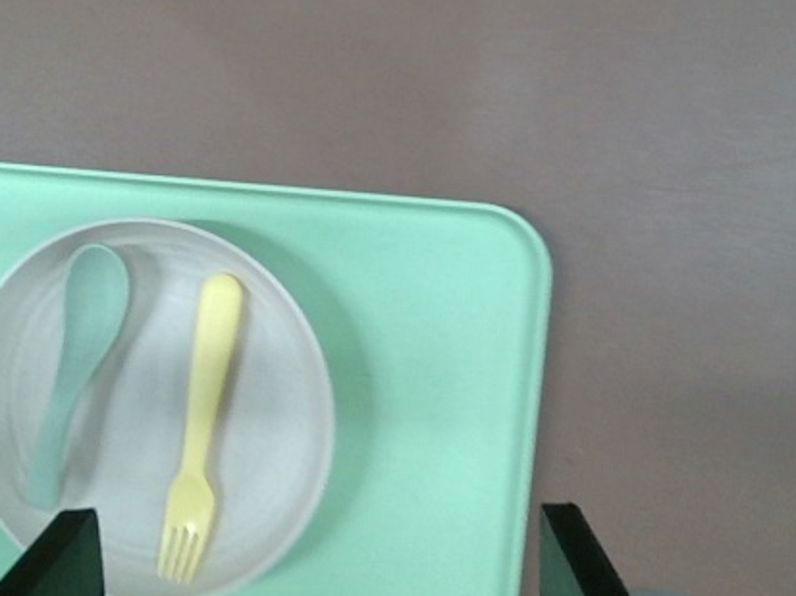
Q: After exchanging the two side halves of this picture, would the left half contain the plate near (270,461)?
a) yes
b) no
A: b
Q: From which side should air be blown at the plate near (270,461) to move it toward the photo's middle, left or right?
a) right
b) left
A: b
